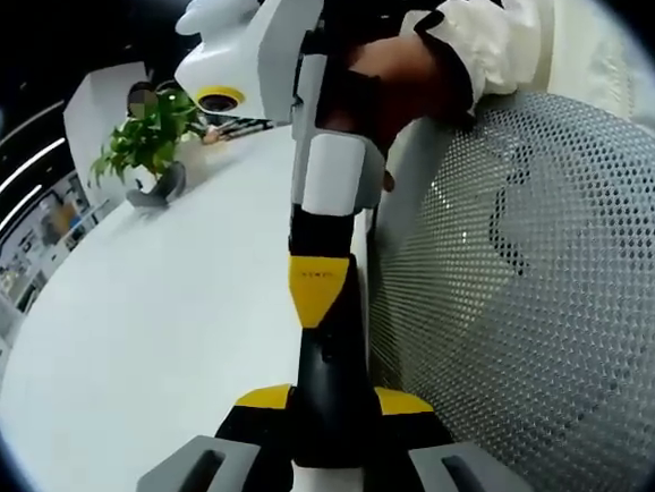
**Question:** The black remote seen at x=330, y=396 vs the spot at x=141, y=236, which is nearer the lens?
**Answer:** the black remote seen at x=330, y=396

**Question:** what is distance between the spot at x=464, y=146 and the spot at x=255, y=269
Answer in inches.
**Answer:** approx. 8.0 inches

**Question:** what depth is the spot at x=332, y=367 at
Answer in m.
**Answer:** approx. 0.099 metres

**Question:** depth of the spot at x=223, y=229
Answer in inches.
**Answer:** approx. 11.9 inches

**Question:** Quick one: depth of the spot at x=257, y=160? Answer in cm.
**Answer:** approx. 61.2 centimetres

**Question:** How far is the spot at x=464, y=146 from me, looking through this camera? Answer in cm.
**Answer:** approx. 13.5 centimetres

